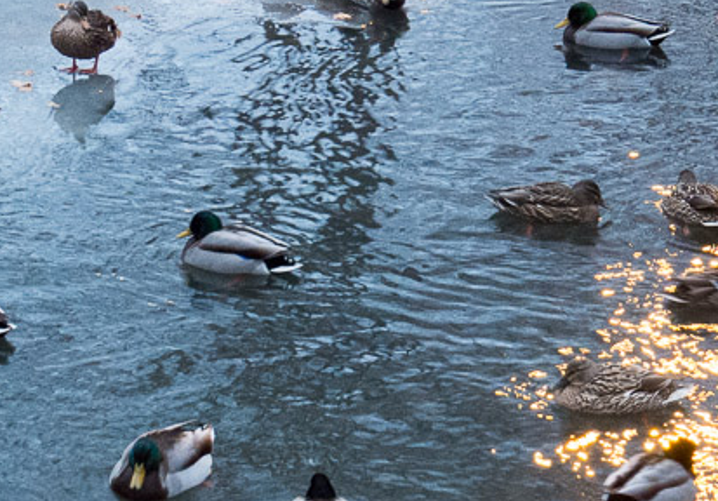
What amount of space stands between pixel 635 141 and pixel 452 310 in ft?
10.2

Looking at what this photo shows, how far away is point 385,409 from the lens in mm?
7485

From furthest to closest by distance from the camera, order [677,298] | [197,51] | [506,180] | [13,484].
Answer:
[197,51], [506,180], [677,298], [13,484]

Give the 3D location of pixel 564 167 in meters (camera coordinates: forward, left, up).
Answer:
(10.25, -1.54, 0.62)

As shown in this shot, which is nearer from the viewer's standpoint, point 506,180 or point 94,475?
point 94,475

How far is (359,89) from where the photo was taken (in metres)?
11.6

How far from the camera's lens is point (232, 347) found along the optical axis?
810cm

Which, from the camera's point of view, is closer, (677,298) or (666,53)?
(677,298)

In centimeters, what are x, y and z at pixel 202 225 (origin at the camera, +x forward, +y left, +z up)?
(887, 99, 16)

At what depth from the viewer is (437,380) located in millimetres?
7732

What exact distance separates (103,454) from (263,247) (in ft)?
6.64

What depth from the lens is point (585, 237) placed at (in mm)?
9367

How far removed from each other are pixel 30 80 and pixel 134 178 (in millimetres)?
2190

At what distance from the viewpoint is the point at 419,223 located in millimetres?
9460

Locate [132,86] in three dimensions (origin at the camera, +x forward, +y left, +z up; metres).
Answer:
(11.57, 1.86, 1.36)

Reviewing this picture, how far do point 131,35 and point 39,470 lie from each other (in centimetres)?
630

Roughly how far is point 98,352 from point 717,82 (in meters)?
6.38

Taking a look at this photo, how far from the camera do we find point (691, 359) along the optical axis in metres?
7.96

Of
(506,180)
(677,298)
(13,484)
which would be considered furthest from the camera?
(506,180)

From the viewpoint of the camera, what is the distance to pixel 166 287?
875 centimetres

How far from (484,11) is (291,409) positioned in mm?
6806

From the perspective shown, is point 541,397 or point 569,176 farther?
point 569,176

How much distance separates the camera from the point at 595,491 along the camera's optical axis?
6849 millimetres
